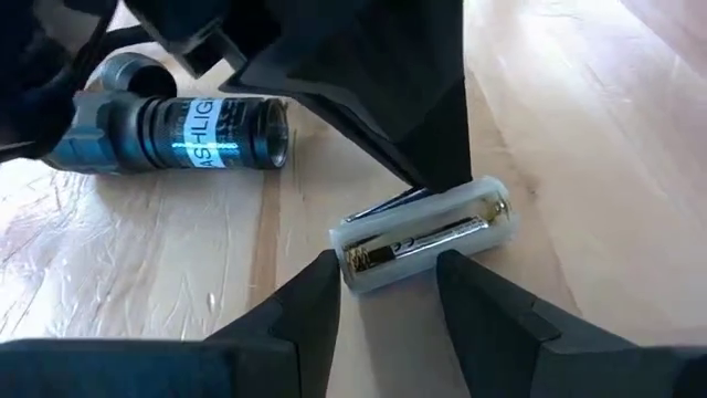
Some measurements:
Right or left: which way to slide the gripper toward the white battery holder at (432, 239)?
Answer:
right
